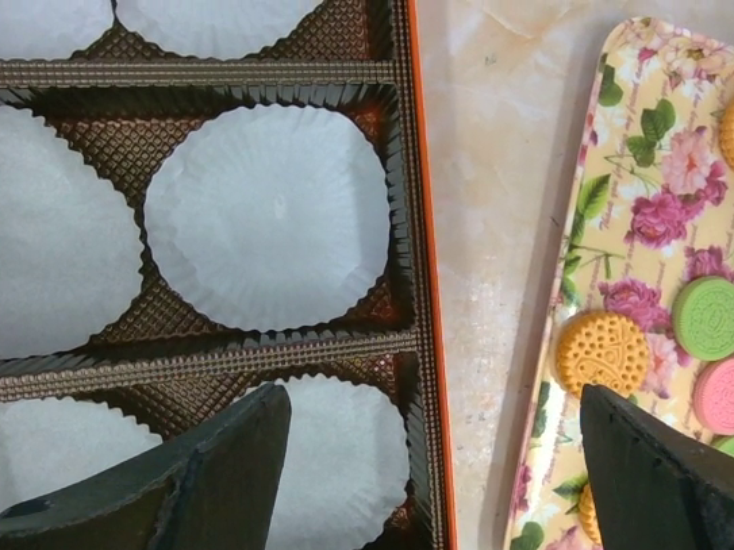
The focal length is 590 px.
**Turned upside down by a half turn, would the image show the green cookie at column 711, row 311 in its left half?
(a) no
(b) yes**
(b)

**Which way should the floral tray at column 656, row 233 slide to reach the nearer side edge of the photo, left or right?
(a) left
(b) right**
(b)

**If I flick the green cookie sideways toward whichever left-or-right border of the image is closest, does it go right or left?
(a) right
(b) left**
(a)

